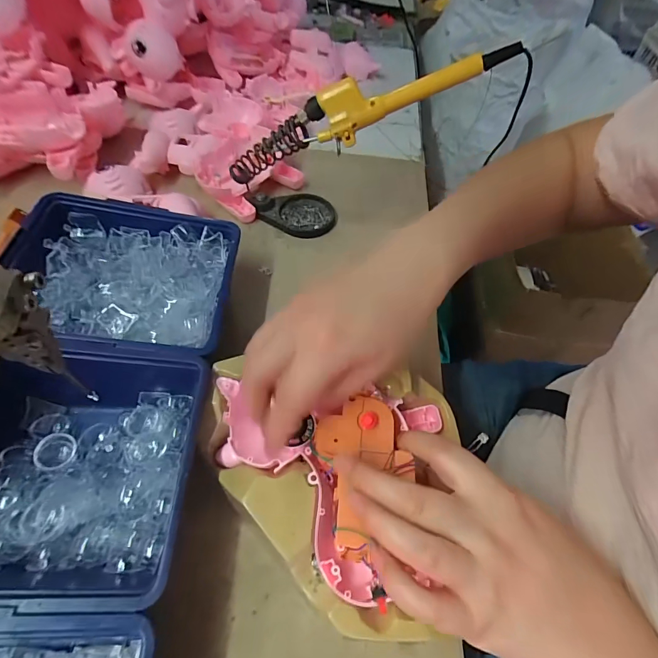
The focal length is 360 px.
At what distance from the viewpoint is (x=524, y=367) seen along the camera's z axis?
439 millimetres

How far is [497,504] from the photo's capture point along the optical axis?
0.584 feet

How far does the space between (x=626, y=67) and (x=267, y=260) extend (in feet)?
3.257

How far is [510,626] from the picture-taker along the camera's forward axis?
0.161 m

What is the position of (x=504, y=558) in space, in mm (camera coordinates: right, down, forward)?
(80, 104, 165)

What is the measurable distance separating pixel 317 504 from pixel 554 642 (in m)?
0.123

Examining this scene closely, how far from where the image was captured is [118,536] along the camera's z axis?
22.3cm

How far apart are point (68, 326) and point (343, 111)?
292 mm

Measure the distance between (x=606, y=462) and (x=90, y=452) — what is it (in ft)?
1.147

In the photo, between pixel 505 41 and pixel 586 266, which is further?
pixel 505 41

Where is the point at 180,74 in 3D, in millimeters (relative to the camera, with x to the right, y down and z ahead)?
(-207, -355, 507)

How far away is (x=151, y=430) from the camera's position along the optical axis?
0.262 m

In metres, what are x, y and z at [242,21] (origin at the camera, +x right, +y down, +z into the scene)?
(-0.121, -0.428, 0.506)

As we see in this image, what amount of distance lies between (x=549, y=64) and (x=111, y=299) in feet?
3.482

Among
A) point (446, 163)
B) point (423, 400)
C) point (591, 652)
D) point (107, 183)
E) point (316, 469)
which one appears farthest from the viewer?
point (446, 163)

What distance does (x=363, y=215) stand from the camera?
441mm

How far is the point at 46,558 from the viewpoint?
0.212 meters

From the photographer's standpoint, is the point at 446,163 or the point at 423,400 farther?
the point at 446,163

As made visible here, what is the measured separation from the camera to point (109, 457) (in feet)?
0.842

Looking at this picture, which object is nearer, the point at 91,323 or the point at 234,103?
the point at 91,323

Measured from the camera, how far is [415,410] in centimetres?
26.9

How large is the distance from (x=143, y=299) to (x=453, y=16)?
0.879 metres

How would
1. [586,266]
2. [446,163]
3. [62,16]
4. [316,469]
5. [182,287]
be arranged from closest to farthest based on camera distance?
[316,469]
[182,287]
[62,16]
[586,266]
[446,163]
